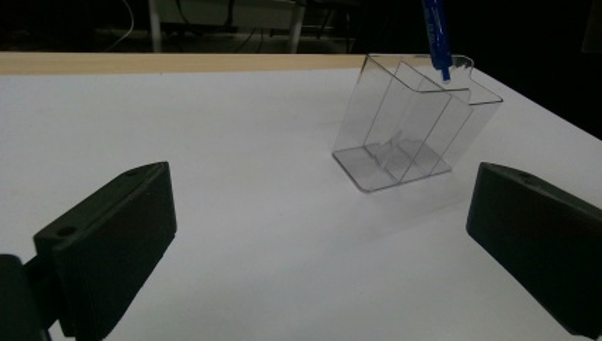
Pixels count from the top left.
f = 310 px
Which has the lower depth value, the pen seen at 438,36 or pixel 463,183?
pen seen at 438,36
Which is at a greater distance from the camera, pixel 538,259 or the holder seen at 405,128?
holder seen at 405,128
How much is the distance from pixel 392,284 to the pen seen at 438,36 (m)? Just the number.
0.174
What depth would a depth sensor at the camera report for pixel 526,206 (m)? Just the number.
0.077
